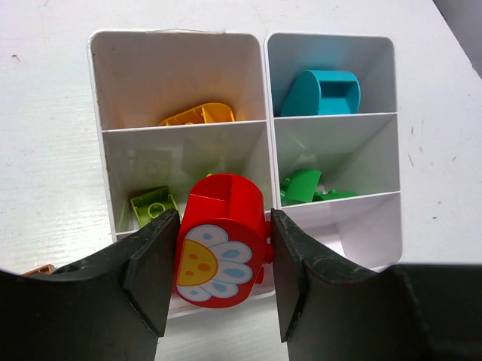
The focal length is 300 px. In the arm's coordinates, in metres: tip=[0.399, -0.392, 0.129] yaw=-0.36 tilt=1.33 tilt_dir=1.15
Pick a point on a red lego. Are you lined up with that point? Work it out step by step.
Red lego: pixel (223, 250)
Spot straight below the gripper: (224, 216)
Offset right in the image ≈ -0.004 m
Offset up in the image ≈ -0.021 m
Image right, in the arm's axes = (cos(yaw), sin(yaw)) = (cos(-0.36), sin(-0.36)) = (0.936, -0.352)
Image up, in the arm's axes = (-sin(yaw), cos(yaw)) = (0.352, 0.936)
Move = offset right × image right + offset up × image up = -0.004 × (0.936, -0.352) + (-0.021) × (0.352, 0.936) = (-0.011, -0.018) m
Goal = tip + move = (0.399, -0.392) + (-0.011, -0.018) = (0.388, -0.410) m
Distance to move = √((-0.011)² + (-0.018)²) = 0.021 m
Lined up (within 0.02 m)? 0.021 ≥ 0.02, so no
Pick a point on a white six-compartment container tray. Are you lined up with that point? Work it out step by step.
White six-compartment container tray: pixel (151, 75)
Spot straight below the gripper: (224, 216)
Offset right in the image ≈ -0.048 m
Offset up in the image ≈ 0.092 m
Image right, in the arm's axes = (cos(yaw), sin(yaw)) = (cos(-0.36), sin(-0.36)) = (0.936, -0.352)
Image up, in the arm's axes = (-sin(yaw), cos(yaw)) = (0.352, 0.936)
Move = offset right × image right + offset up × image up = -0.048 × (0.936, -0.352) + 0.092 × (0.352, 0.936) = (-0.013, 0.103) m
Goal = tip + move = (0.399, -0.392) + (-0.013, 0.103) = (0.386, -0.289) m
Distance to move = √((-0.013)² + 0.103²) = 0.104 m
Lined up (within 0.02 m)? 0.104 ≥ 0.02, so no
